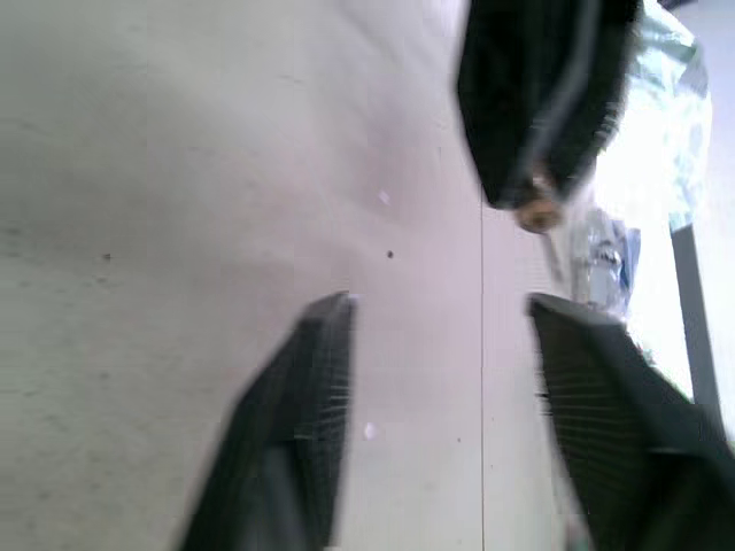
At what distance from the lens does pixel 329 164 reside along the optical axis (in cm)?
17.7

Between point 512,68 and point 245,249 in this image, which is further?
point 245,249

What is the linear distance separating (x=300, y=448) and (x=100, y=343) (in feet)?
0.215

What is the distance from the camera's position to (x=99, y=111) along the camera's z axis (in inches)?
4.32

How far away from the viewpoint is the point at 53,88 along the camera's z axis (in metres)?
0.102

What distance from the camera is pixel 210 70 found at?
140 millimetres

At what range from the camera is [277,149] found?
0.516ft

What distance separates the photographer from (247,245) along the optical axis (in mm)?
140

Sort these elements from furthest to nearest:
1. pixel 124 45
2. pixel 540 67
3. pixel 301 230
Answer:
pixel 301 230
pixel 124 45
pixel 540 67

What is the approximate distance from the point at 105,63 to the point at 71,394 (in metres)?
0.081

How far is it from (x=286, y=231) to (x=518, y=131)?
0.086 m

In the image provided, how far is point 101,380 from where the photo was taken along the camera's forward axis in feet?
0.327

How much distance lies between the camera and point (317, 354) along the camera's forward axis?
2.84 inches

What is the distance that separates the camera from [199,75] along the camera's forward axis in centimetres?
13.7

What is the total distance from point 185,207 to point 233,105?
1.67 inches

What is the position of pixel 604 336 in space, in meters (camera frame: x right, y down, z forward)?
(0.039, 0.010, 0.073)

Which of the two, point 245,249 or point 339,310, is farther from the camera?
point 245,249

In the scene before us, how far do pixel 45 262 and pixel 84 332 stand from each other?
0.66 inches

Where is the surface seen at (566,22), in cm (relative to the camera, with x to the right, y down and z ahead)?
(3.8, -4.7, 8.5)

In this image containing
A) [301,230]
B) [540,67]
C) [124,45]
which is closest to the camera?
[540,67]

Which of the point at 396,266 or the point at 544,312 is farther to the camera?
the point at 396,266

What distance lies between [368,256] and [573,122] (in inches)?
4.02

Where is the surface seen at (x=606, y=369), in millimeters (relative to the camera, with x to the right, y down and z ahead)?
(36, 14, 67)
